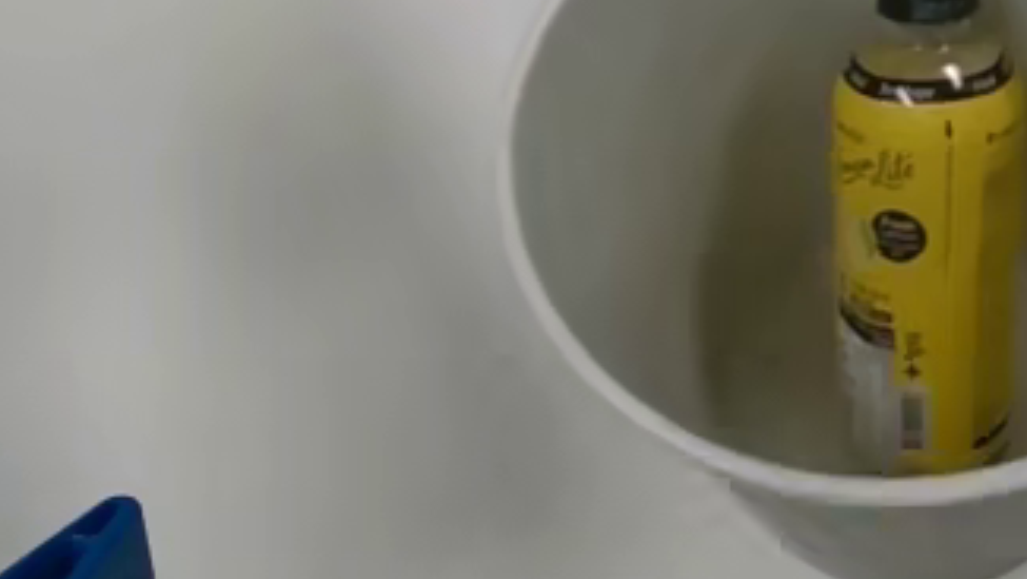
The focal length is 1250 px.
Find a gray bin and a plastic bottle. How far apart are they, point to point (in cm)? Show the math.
Gray bin: at (614, 185), depth ≈ 40.7 cm
Plastic bottle: at (927, 251), depth ≈ 40.1 cm
Offset across the image ≈ 10.3 cm
Depth offset = 40.7 − 40.1 = 0.6 cm
Distance = √(offset across the image² + depth offset²) = √(10.3² + 0.6²) = 10.3 cm
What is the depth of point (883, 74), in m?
0.39
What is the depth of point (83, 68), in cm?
72.3
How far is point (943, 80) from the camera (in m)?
0.39
